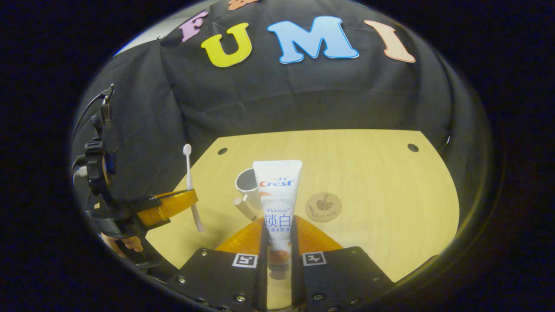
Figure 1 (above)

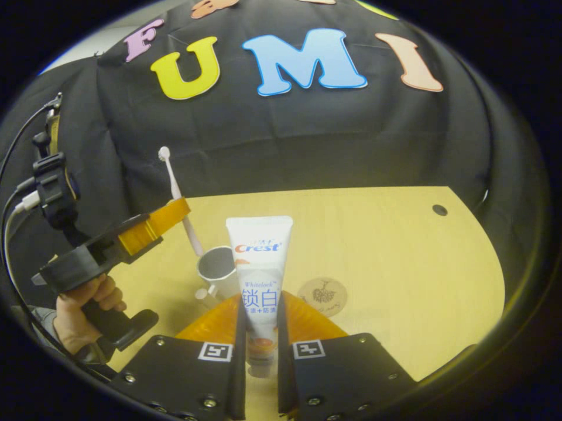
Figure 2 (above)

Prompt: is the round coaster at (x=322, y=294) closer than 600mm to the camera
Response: Yes.

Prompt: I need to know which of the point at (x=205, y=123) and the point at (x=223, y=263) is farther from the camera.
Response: The point at (x=205, y=123).

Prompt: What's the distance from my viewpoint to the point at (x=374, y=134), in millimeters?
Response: 502mm.

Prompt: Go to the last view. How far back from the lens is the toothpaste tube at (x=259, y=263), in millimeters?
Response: 110mm.

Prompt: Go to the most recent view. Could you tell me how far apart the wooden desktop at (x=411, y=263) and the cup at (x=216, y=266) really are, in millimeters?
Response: 393mm.

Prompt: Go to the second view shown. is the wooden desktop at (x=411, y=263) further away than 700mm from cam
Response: No.

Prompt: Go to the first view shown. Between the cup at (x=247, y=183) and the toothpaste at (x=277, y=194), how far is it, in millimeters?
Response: 246mm.

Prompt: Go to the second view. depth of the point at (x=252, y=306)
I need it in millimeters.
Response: 112mm.

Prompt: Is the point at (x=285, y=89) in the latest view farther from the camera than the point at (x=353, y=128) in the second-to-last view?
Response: No.

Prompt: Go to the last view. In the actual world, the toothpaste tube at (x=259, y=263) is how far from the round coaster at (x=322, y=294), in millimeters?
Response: 250mm.

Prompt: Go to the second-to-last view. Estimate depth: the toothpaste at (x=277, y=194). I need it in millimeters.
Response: 112mm.

